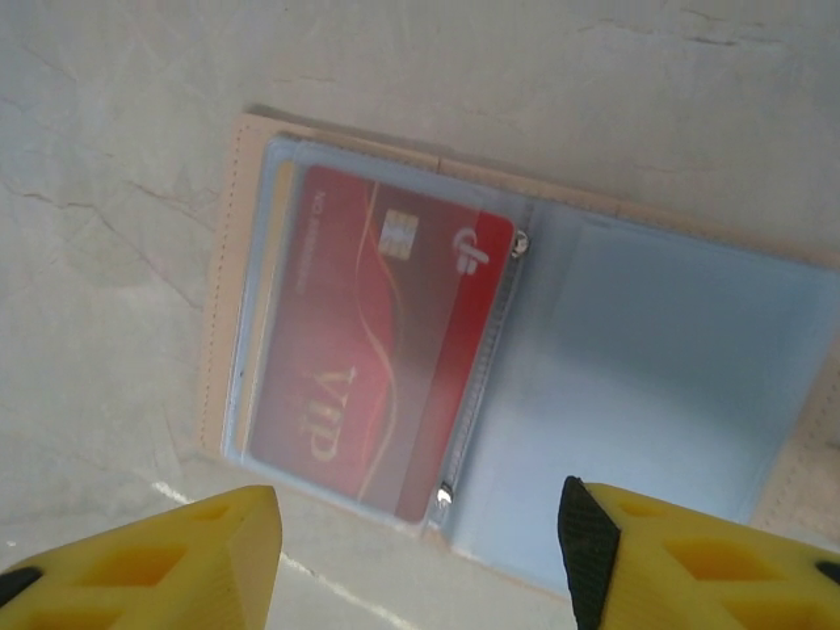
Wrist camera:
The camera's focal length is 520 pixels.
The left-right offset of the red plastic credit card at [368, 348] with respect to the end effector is 14 mm left.
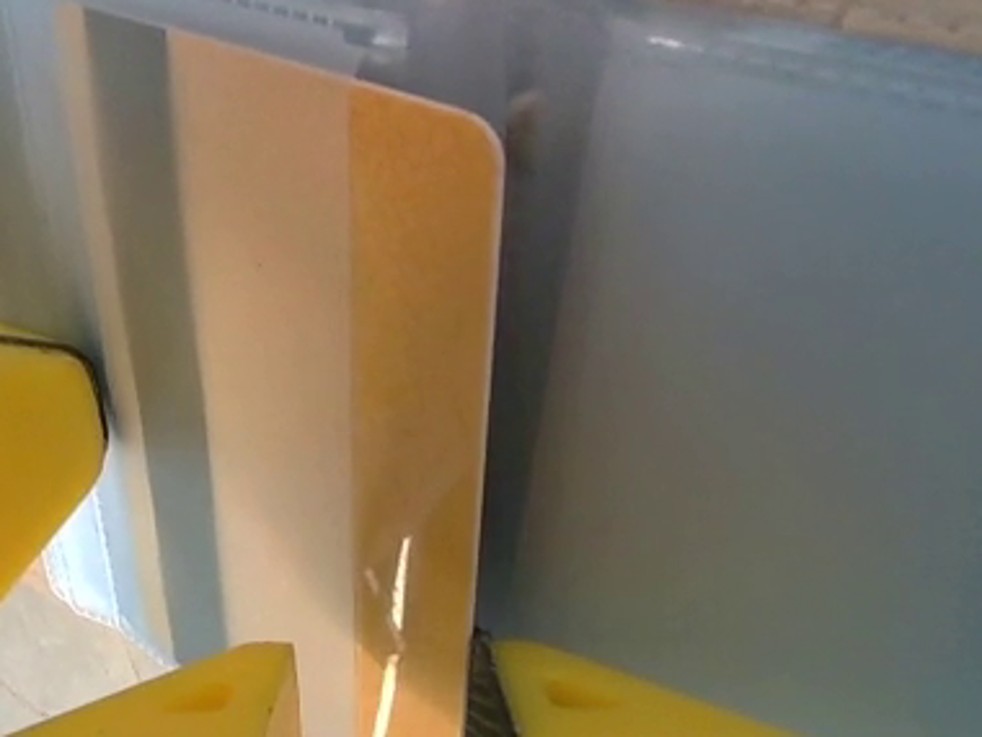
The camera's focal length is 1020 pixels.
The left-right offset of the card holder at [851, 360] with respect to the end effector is 32 mm right.
